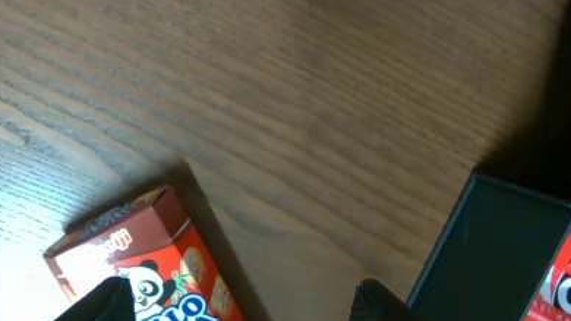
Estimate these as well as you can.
Query: Tell me the distance from the camera to the spot at pixel x=567, y=264. In millimetres, please.
Result: 287 millimeters
Query: How far does the camera sit from the spot at pixel x=173, y=148? In millimetres, please.
Result: 276 millimeters
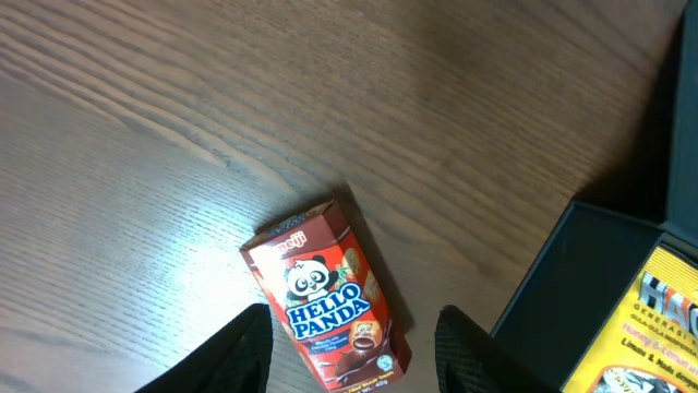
Query: Tell me the distance from the camera to the spot at pixel x=195, y=302. In millimetres, please.
Result: 287 millimeters
Query: How far does the camera sit from the spot at pixel x=478, y=312? In millimetres, please.
Result: 303 millimeters
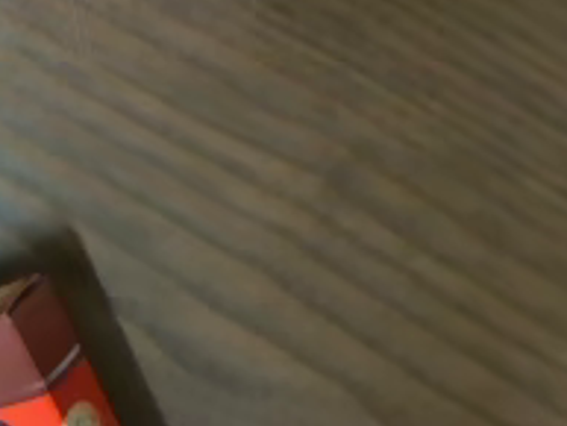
Query: Tell me the distance from the camera to the spot at pixel x=204, y=409. In millimetres, please.
Result: 292 millimeters
Query: How far does the camera sit from the spot at pixel x=503, y=418? In millimetres, please.
Result: 318 millimeters
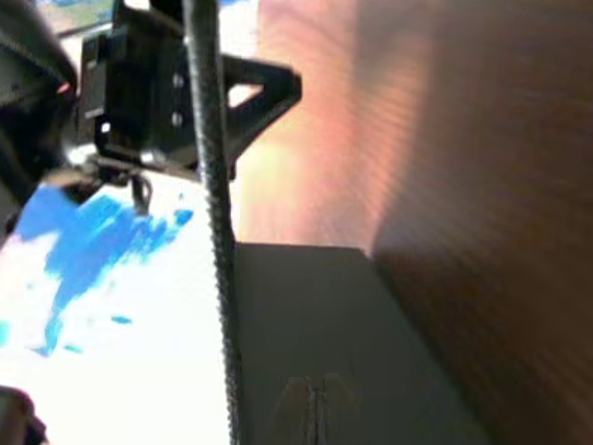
Query: Tell me the distance from the camera to the spot at pixel x=189, y=356. In millimetres, please.
Result: 1447 millimeters
Query: How far does the camera sit from the spot at pixel x=569, y=205? In millimetres, please.
Result: 138 millimeters
